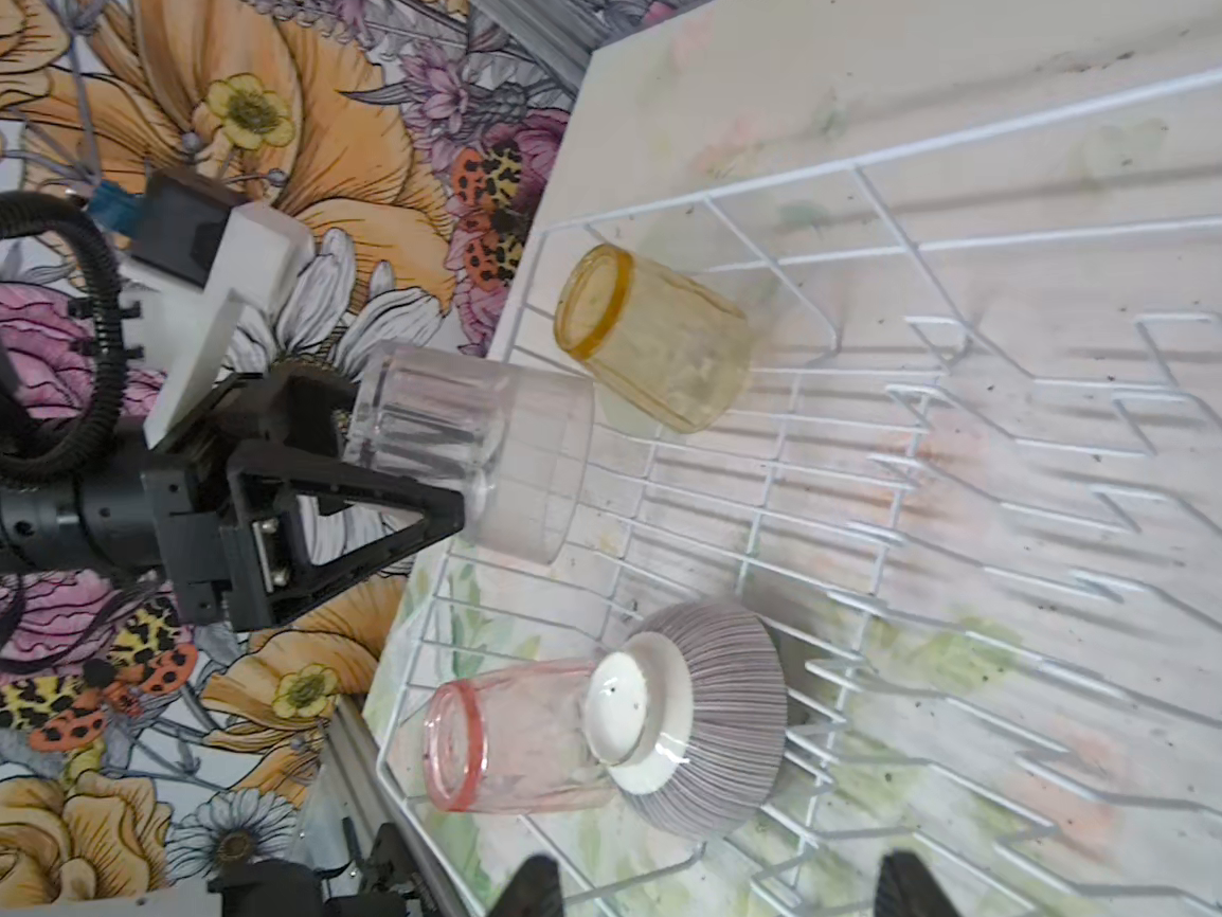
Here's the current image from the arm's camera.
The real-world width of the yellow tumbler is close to 7.2 cm.
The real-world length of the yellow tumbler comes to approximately 11.4 cm.
